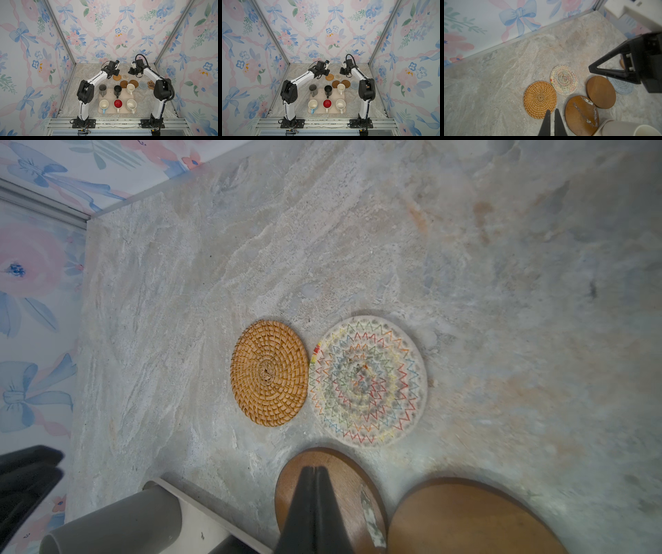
<question>What's the range from the camera to the dark brown coaster located at (349,476)? Tell me briefly.</question>
<answer>Somewhere near 7.7 inches.</answer>
<question>Determine whether the spot at (437,490) is located at a distance greater than 3 inches from the camera. Yes or no?</question>
<answer>Yes.</answer>
<question>Camera distance of the spot at (147,465)? Tell me briefly.</question>
<answer>The depth is 14.4 inches.</answer>
<question>Depth of the spot at (268,289) from the viewer? Tell me briefly.</question>
<answer>10.3 inches.</answer>
<question>What's the camera depth reading for the spot at (376,264)? Tell me briefly.</question>
<answer>Looks like 8.0 inches.</answer>
